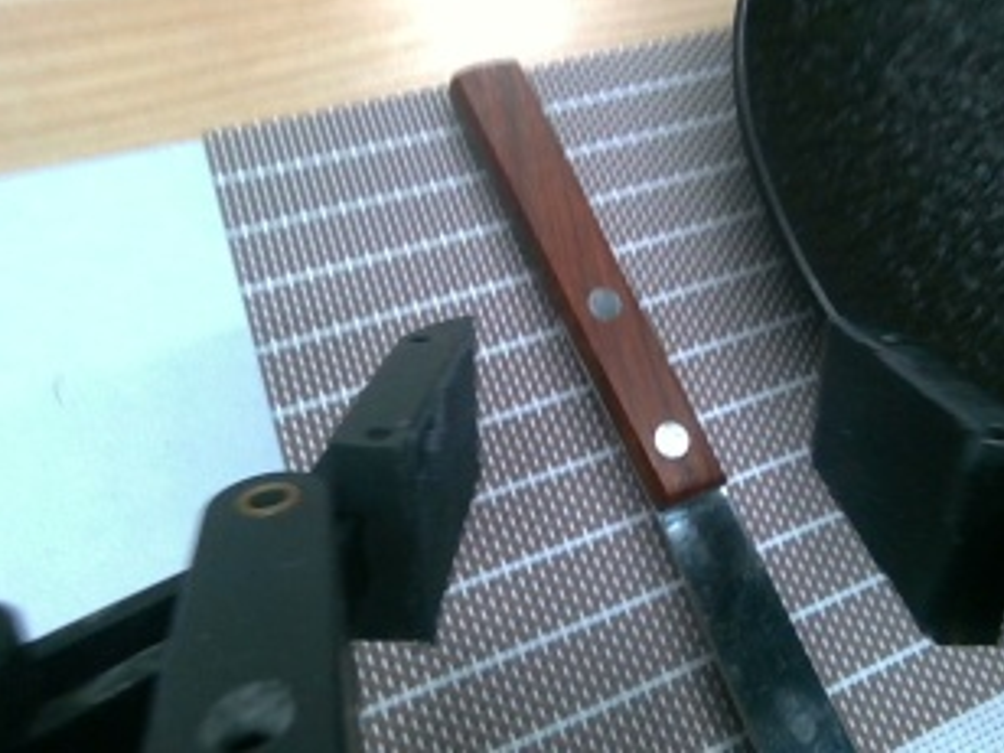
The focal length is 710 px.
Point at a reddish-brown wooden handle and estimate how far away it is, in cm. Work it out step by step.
Location: (497, 105)
Edge pixels: (555, 296), (616, 265)
Size in pixels = sqrt((616 - 555)^2 + (296 - 265)^2) = 68 px
Physical size: about 1.3 cm
Distance from the camera = focal length * physical size / size in pixels = 710 * 1.3 / 68 = 13.6 cm
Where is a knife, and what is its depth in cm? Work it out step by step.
Location: (770, 679)
Edge pixels: (618, 427), (686, 396)
Size in pixels = sqrt((686 - 618)^2 + (427 - 396)^2) = 75 px
Physical size: about 1.3 cm
Distance from the camera = focal length * physical size / size in pixels = 710 * 1.3 / 75 = 12.3 cm
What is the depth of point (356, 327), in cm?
13.3
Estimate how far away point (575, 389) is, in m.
0.13
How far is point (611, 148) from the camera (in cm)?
15.6
